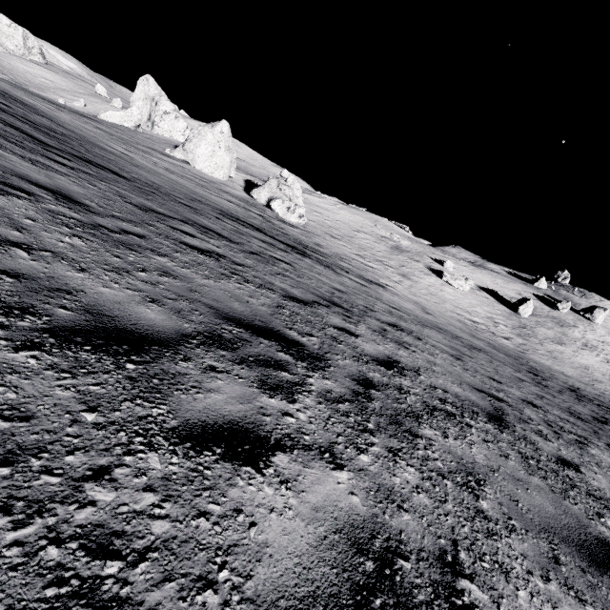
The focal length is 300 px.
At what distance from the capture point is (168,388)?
2016 mm

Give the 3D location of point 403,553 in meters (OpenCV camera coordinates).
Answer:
(0.56, 1.42, 1.75)

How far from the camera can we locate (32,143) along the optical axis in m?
7.31

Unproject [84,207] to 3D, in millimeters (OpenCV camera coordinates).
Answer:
(-3417, -1513, 4723)

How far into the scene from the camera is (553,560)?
2.39 m

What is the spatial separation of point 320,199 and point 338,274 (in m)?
35.4

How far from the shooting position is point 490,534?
2.30 m

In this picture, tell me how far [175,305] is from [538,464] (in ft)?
17.0

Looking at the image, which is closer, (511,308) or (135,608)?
(135,608)

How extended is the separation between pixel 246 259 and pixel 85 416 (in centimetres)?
603

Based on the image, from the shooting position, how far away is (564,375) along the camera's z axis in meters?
23.5

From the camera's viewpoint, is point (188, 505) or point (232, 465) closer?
point (188, 505)

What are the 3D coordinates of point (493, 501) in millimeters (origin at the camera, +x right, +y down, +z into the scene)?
(1701, 1778, 2756)

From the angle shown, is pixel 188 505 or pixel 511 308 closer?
pixel 188 505

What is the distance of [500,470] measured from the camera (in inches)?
136

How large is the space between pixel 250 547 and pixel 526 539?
2.47 m

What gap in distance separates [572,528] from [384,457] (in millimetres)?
2249

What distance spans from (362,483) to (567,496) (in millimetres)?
3406

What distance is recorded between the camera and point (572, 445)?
20.1ft

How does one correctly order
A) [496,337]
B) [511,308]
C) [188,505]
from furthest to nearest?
1. [511,308]
2. [496,337]
3. [188,505]

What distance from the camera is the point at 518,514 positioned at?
2.77 metres

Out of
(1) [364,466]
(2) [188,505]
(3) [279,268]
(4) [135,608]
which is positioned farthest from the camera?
(3) [279,268]

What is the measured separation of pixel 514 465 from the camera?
12.4 ft
